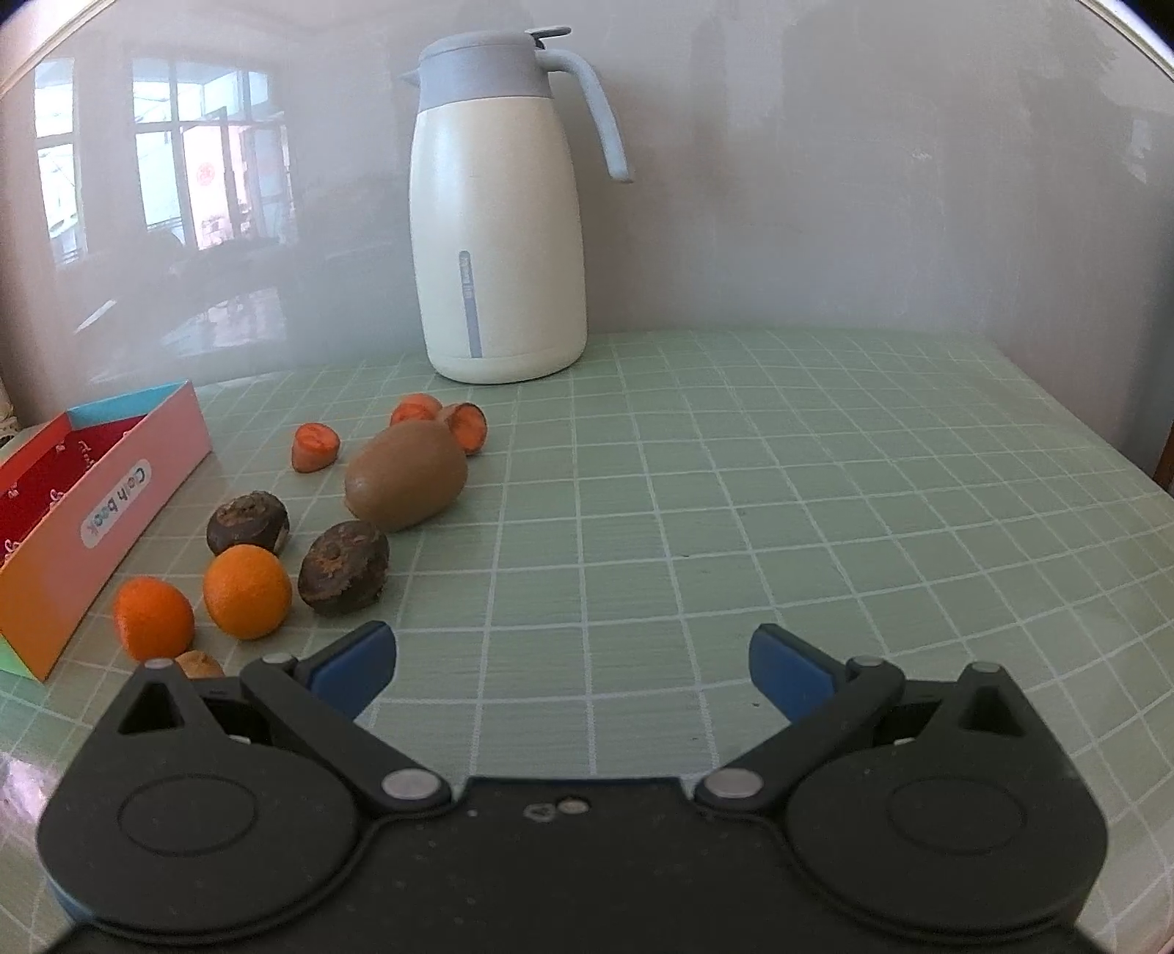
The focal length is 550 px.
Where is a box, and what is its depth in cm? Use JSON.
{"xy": [111, 505], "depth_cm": 22.9}
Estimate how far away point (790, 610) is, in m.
0.196
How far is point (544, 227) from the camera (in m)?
0.337
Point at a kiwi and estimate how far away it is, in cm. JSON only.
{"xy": [406, 483], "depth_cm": 23.5}
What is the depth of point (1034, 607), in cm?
17.5
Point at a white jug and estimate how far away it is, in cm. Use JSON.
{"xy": [500, 219], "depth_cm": 32.5}
